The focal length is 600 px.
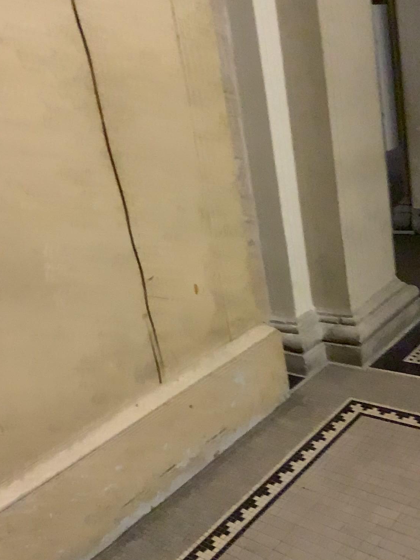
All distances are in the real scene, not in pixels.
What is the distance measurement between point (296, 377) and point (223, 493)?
91 cm

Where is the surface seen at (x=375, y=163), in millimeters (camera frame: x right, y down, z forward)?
(903, -637, 3276)

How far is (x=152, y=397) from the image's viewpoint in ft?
7.40

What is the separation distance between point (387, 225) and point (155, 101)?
1.80 meters

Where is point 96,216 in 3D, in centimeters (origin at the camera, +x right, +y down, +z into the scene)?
(-39, -22, 204)

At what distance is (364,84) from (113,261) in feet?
5.85

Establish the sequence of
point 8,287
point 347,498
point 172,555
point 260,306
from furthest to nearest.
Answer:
point 260,306 → point 347,498 → point 172,555 → point 8,287

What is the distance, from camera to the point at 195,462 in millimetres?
2409

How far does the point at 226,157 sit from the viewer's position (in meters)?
2.49

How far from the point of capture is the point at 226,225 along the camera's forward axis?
252 cm

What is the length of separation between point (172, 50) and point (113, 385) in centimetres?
127

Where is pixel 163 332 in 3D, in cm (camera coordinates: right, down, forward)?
(-18, 20, 232)

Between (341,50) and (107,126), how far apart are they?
4.72 ft

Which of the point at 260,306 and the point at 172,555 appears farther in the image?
the point at 260,306

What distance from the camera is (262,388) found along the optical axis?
2.71 metres

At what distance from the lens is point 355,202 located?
3.10 meters

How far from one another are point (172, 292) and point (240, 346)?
0.44 meters

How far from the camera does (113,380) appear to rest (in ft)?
7.05

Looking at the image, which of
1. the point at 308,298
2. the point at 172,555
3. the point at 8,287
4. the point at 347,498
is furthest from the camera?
the point at 308,298

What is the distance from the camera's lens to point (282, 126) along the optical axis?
9.59ft

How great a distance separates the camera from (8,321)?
1.82 metres

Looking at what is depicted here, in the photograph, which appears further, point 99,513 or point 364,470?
point 364,470

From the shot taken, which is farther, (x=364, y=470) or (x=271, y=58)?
(x=271, y=58)
